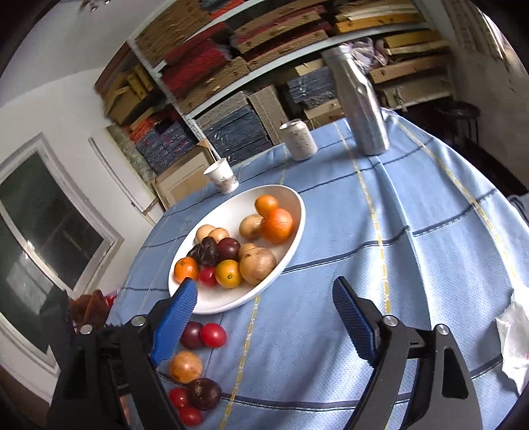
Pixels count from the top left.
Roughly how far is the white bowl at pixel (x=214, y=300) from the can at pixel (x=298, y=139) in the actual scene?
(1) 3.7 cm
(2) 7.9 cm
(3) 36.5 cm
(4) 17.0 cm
3
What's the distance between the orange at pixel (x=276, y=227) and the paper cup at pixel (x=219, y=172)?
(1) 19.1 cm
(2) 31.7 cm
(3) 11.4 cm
2
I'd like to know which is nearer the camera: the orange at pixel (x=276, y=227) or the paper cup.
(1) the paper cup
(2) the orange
2
